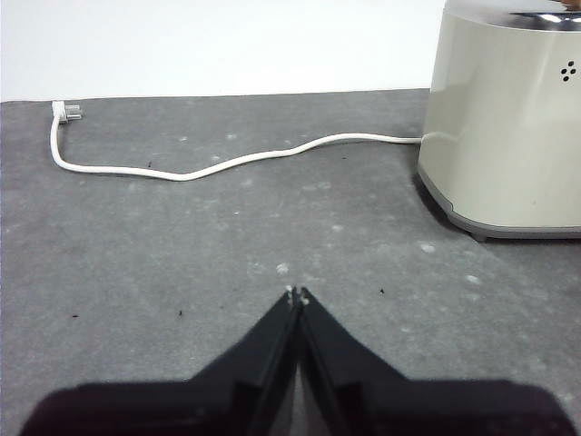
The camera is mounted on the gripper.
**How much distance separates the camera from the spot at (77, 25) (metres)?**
0.648 metres

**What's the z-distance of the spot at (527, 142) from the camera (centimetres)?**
29.4 centimetres

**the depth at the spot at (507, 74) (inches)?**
11.0 inches

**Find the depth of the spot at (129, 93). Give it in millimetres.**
708 millimetres

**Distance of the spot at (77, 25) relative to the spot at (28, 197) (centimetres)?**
36.6 centimetres

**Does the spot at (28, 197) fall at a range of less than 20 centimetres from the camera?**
Nope

